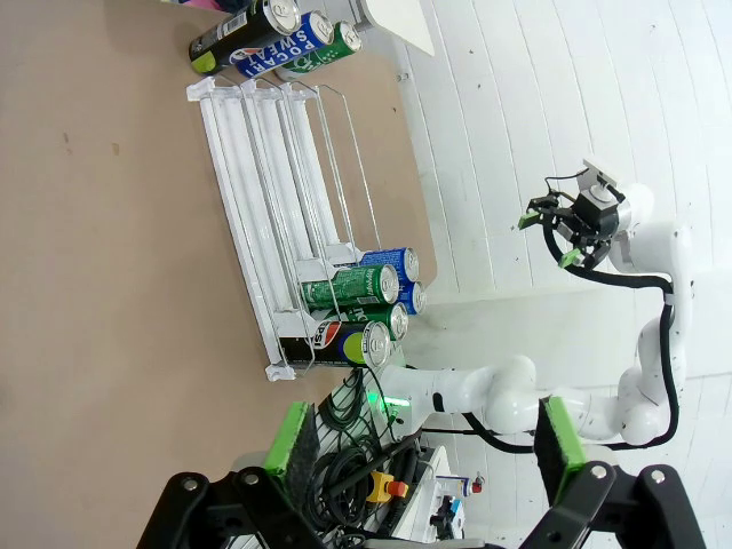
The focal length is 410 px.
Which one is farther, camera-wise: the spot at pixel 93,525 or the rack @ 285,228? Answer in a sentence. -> Seen from the camera, of the spot at pixel 93,525 and the rack @ 285,228 the further one is the rack @ 285,228.
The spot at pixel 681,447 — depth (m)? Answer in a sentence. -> The spot at pixel 681,447 sits 1.753 m from the camera.
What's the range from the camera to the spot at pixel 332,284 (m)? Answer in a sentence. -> Measured from the camera, the spot at pixel 332,284 is 0.540 m away.
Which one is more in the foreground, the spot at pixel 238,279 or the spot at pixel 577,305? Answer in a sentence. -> Of the spot at pixel 238,279 and the spot at pixel 577,305, the one in front from the camera's view is the spot at pixel 238,279.
